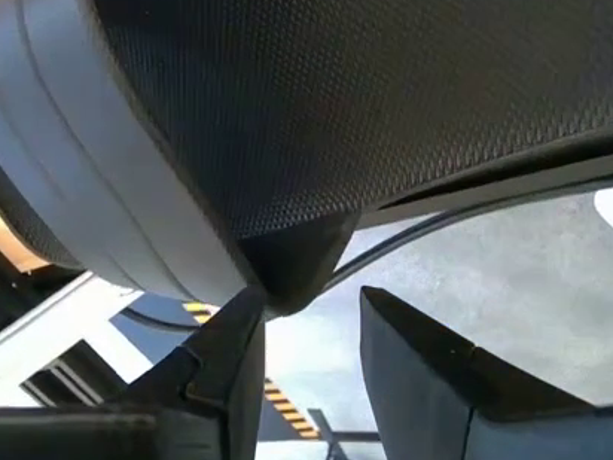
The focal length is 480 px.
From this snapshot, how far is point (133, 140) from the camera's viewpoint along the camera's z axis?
0.399ft

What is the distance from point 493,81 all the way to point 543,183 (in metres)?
0.04

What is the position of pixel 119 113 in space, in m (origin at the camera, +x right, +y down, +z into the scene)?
(-0.047, -0.029, 0.118)

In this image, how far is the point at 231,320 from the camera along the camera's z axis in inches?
3.32

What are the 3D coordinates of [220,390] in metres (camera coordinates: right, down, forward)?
(-0.011, 0.020, 0.061)

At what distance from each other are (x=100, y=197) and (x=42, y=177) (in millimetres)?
21

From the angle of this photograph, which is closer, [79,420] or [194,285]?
[79,420]

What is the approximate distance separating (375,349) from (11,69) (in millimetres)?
117

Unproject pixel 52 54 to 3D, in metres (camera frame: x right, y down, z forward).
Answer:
(-0.063, -0.043, 0.114)

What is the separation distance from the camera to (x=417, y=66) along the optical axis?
0.12 metres

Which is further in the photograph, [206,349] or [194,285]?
[194,285]

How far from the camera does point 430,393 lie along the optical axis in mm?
70

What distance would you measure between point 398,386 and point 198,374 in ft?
0.12

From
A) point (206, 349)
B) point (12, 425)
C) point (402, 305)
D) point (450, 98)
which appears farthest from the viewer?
point (450, 98)

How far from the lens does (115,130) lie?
0.398 ft

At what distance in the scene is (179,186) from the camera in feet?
0.42

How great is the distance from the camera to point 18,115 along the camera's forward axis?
0.13m

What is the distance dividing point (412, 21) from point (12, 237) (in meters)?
0.22

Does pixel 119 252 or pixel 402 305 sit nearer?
pixel 402 305

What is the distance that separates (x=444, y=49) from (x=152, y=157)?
7.8cm

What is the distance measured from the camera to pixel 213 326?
82 millimetres

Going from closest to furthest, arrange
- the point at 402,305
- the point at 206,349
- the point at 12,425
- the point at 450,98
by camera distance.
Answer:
1. the point at 12,425
2. the point at 206,349
3. the point at 402,305
4. the point at 450,98

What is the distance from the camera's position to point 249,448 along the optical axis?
0.258 ft
